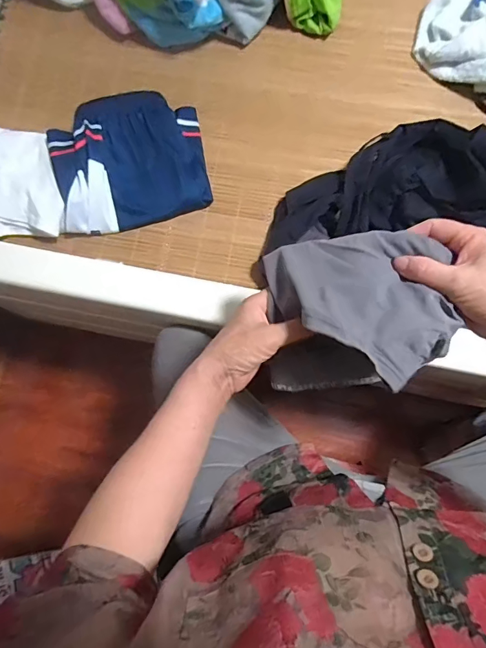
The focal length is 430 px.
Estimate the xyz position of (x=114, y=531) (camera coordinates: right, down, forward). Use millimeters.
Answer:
(-104, 169, 347)

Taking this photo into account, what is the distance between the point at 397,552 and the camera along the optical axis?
0.29m

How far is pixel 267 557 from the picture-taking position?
0.28 meters

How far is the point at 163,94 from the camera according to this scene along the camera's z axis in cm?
71.1

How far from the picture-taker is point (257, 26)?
28.24 inches

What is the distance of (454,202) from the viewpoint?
554mm

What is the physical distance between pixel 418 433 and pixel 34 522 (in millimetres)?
957

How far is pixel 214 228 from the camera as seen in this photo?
676 mm

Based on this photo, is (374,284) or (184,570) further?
(374,284)

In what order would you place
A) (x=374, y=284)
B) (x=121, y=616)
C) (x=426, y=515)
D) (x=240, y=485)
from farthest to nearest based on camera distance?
1. (x=240, y=485)
2. (x=374, y=284)
3. (x=426, y=515)
4. (x=121, y=616)

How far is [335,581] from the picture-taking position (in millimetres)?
269

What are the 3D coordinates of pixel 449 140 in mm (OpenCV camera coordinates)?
(278, -247, 576)

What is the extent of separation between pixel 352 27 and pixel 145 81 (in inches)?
14.45

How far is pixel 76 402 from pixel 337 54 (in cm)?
92.1

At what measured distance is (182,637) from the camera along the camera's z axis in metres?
0.24

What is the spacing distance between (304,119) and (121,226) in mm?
348

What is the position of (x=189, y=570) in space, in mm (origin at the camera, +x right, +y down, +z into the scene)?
(-38, 173, 302)

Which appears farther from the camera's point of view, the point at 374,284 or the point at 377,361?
the point at 374,284

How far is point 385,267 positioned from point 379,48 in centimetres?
55.6

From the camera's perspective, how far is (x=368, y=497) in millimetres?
428

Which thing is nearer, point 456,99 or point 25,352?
point 456,99

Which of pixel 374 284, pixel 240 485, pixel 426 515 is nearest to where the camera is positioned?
pixel 426 515

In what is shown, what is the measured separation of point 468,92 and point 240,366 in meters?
0.65
